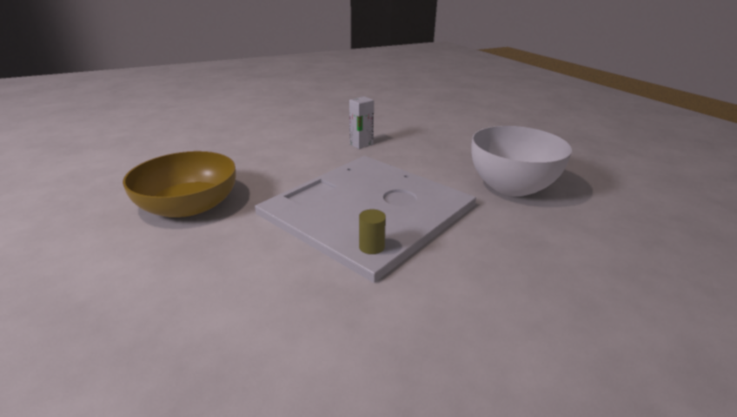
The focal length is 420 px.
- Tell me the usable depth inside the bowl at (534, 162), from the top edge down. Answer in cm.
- about 5 centimeters
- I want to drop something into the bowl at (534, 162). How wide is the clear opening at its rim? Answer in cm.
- about 10 centimeters
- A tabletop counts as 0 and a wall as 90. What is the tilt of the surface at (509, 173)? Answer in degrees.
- about 80°
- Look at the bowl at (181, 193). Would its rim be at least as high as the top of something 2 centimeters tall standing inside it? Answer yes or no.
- yes
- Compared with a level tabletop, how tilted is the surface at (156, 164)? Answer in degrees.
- about 83°
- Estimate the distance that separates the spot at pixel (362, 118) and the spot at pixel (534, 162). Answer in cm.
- about 24 centimeters
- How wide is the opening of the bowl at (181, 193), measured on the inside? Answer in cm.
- about 10 centimeters
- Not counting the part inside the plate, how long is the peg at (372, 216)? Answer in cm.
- about 3 centimeters
